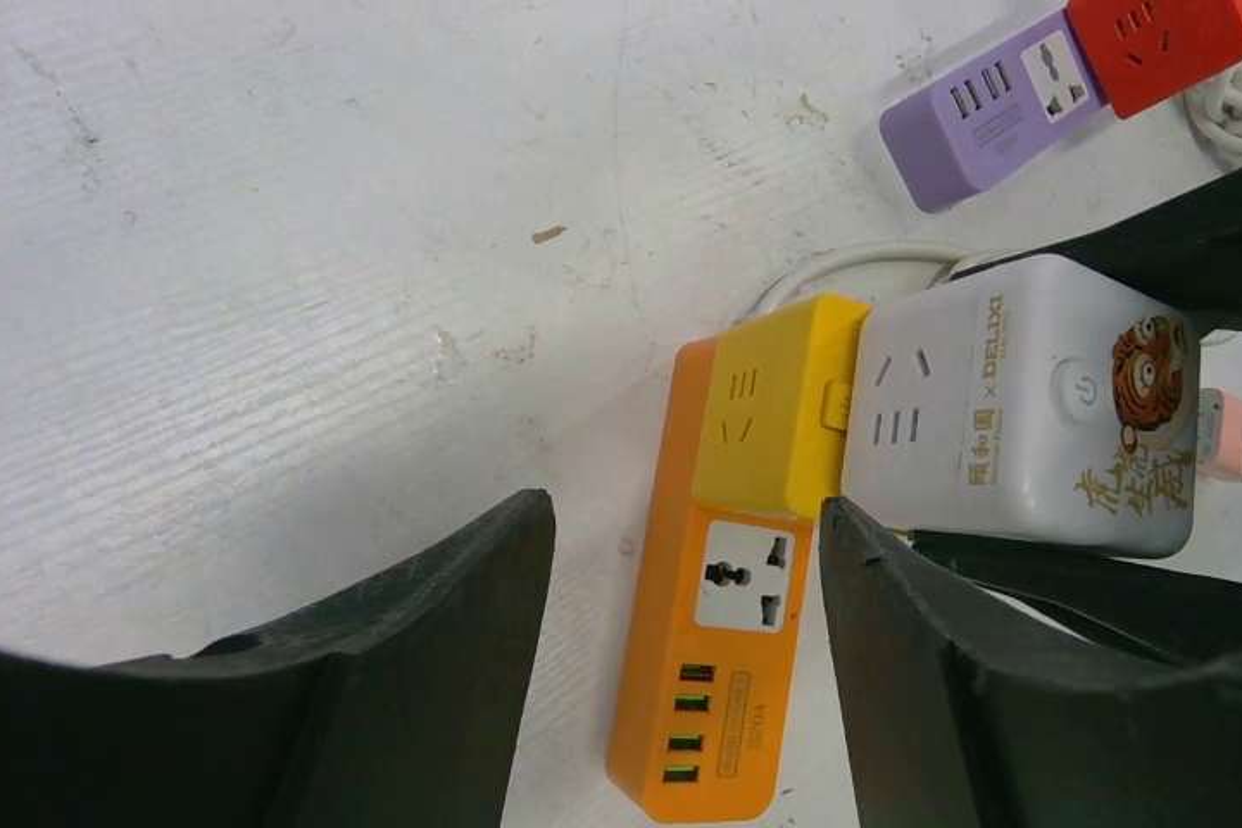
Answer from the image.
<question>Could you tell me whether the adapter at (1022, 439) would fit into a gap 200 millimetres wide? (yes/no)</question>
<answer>Yes</answer>
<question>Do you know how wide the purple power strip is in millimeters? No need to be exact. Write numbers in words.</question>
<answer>Forty-seven millimetres</answer>
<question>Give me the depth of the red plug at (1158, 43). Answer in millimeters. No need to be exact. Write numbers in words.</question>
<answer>Three hundred twelve millimetres</answer>
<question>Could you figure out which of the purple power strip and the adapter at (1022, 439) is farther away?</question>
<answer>The purple power strip</answer>
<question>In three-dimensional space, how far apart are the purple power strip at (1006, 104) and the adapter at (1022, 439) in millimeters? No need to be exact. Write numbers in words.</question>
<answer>Two hundred thirty-one millimetres</answer>
